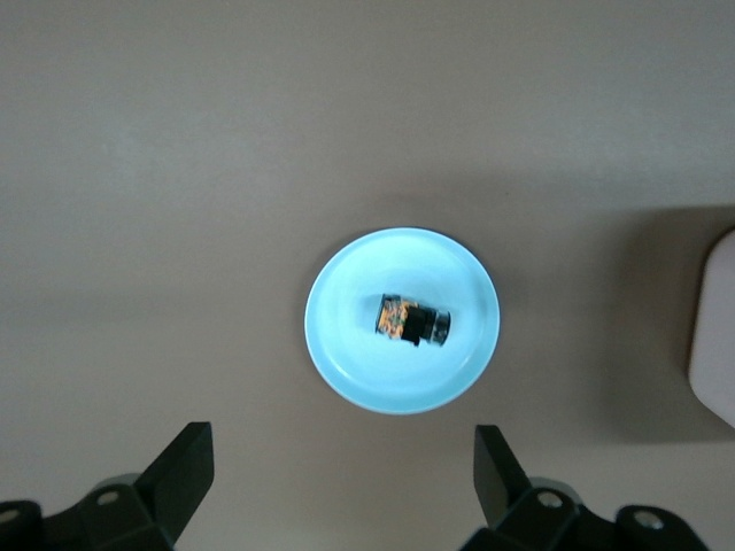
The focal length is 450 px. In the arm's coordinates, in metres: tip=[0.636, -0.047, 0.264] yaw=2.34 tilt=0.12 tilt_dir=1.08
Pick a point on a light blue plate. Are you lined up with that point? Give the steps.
Light blue plate: at (386, 375)
Spot straight below the gripper: (350, 289)
Offset right in the picture ≈ 0.034 m
Offset up in the picture ≈ -0.091 m
Picture right, in the arm's axes = (cos(yaw), sin(yaw)) = (cos(2.34), sin(2.34)) = (-0.696, 0.718)
Picture up, in the arm's axes = (-sin(yaw), cos(yaw)) = (-0.718, -0.696)
Move = offset right × picture right + offset up × picture up = 0.034 × (-0.696, 0.718) + (-0.091) × (-0.718, -0.696) = (0.042, 0.088) m
New position = tip + move = (0.636, -0.047) + (0.042, 0.088) = (0.678, 0.041) m
Distance to move = √(0.042² + 0.088²) = 0.098 m
Lined up (within 0.02 m)? 0.098 ≥ 0.02, so no
